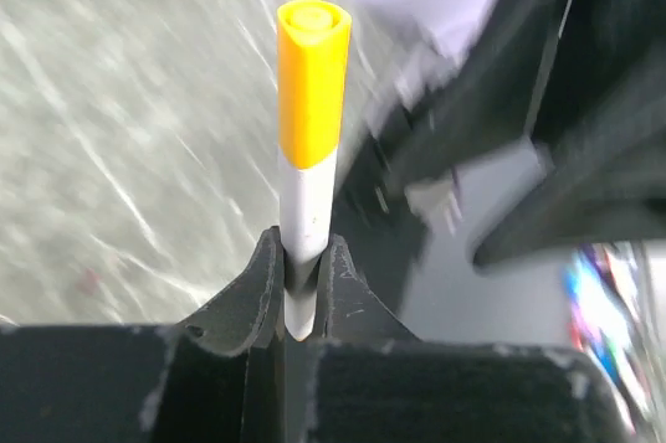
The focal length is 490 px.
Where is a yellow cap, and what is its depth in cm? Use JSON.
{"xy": [314, 27], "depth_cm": 8.1}
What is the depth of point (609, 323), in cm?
66.2
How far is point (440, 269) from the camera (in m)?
0.542
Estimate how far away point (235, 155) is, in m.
0.463
